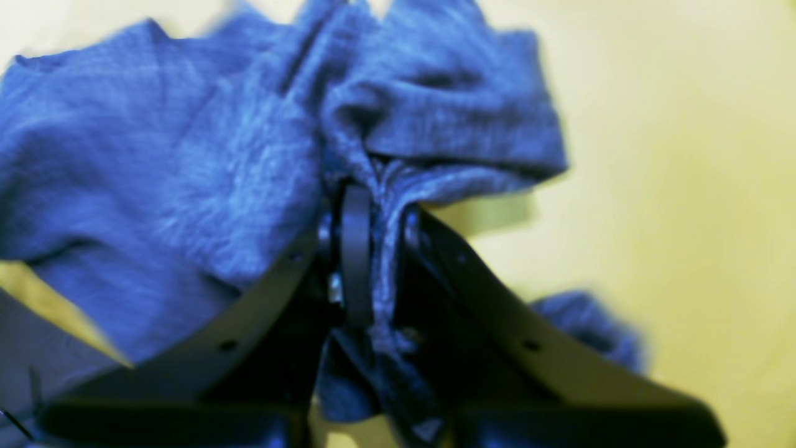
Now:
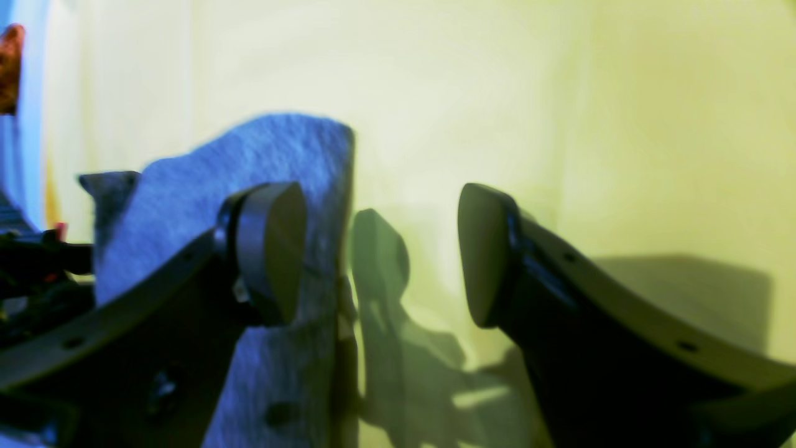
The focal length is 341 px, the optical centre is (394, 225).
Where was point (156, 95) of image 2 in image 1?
out of view
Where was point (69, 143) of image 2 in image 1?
out of view
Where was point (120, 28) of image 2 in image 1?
out of view
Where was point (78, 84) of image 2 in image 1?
out of view
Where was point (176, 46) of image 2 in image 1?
out of view
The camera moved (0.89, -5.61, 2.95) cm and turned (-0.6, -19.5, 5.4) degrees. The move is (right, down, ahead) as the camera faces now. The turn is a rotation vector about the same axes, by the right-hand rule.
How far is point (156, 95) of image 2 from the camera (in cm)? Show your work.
Match in image 1: out of view, so can't triangulate
Estimated depth ≈ 26.2 cm
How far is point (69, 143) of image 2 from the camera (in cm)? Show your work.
Match in image 1: out of view, so can't triangulate
Estimated depth ≈ 39.3 cm
